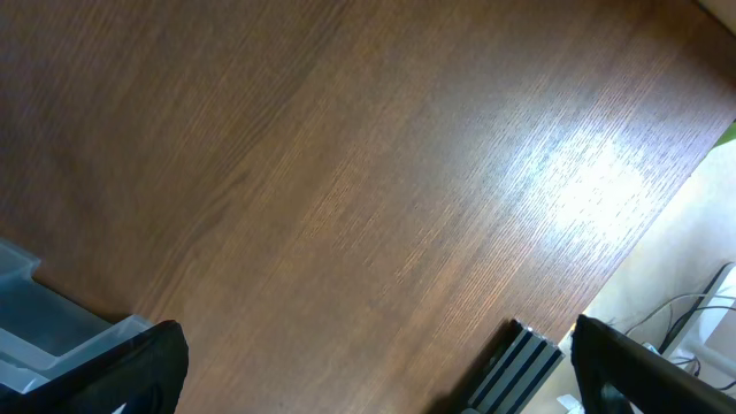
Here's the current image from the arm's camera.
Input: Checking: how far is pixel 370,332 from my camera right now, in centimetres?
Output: around 40.4 centimetres
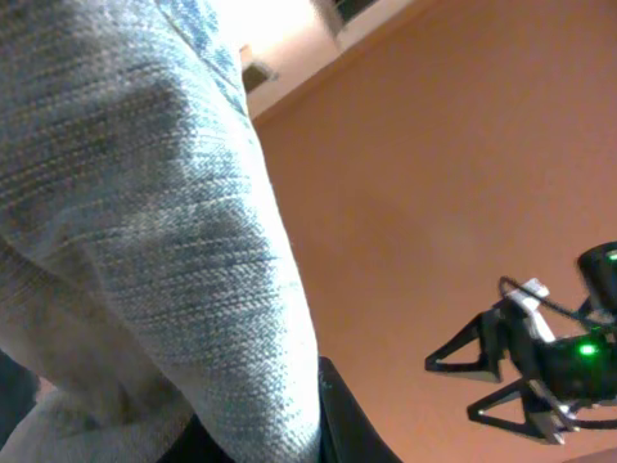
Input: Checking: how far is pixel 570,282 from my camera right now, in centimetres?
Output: around 72.8 centimetres
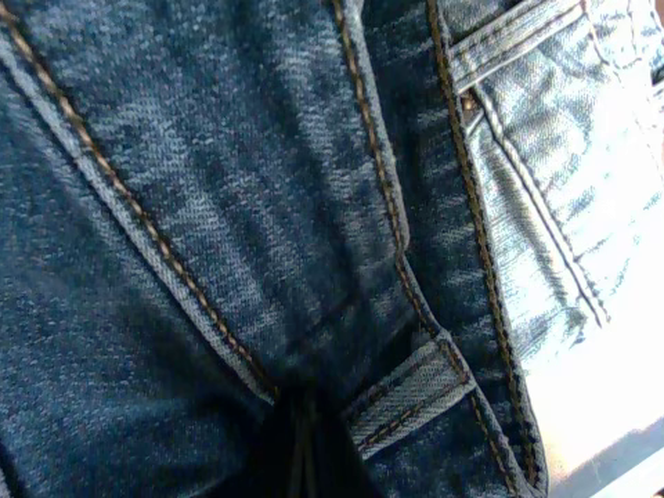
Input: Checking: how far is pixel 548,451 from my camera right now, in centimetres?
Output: around 35.9 centimetres
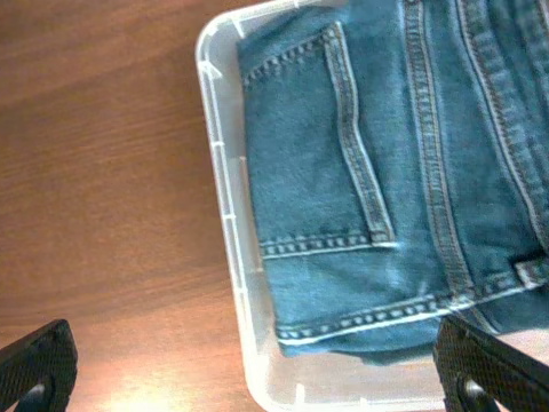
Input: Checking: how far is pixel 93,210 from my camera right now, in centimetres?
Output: around 41.6 centimetres
